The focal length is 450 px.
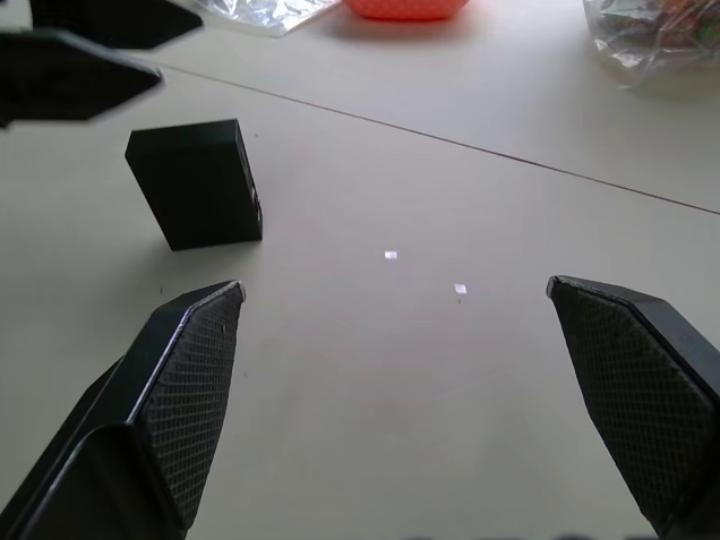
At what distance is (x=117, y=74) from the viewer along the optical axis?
0.157 metres

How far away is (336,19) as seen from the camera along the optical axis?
42.3cm

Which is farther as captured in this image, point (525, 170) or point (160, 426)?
point (525, 170)

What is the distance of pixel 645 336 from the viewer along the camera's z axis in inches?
2.74

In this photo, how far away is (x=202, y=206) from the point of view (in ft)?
0.645

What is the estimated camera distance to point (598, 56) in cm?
32.9

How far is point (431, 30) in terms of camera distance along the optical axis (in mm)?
394

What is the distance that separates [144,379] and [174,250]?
161mm

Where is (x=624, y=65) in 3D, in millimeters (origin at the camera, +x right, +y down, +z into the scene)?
(187, -145, 316)

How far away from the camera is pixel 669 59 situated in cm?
31.4

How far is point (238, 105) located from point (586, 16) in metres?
0.298

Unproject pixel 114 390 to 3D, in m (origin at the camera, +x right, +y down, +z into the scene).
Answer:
(-0.034, 0.017, 0.061)

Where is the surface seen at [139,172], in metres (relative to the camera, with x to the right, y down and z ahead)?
(-0.089, -0.039, 0.178)

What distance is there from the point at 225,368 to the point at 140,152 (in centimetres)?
12.2

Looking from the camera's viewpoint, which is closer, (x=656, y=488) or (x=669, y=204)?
(x=656, y=488)

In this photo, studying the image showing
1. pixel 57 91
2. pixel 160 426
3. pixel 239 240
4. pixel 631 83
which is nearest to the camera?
pixel 160 426

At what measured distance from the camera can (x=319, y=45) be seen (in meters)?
0.383

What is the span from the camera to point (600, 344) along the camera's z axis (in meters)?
0.082

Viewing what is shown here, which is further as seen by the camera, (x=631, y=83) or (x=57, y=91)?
(x=631, y=83)

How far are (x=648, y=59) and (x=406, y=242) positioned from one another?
0.835ft

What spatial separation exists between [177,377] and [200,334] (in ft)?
0.034

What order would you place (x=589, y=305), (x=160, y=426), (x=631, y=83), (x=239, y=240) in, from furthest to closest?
(x=631, y=83), (x=239, y=240), (x=589, y=305), (x=160, y=426)
